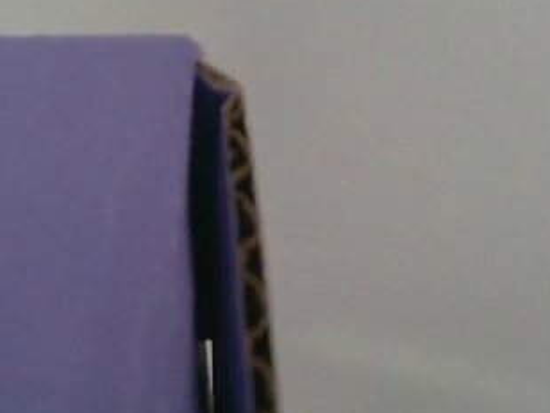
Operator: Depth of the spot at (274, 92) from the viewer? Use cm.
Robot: Around 25.1 cm.
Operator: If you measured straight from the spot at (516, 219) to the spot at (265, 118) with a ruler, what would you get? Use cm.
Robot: Around 9.0 cm.
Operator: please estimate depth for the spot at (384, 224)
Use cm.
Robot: Around 23.6 cm.
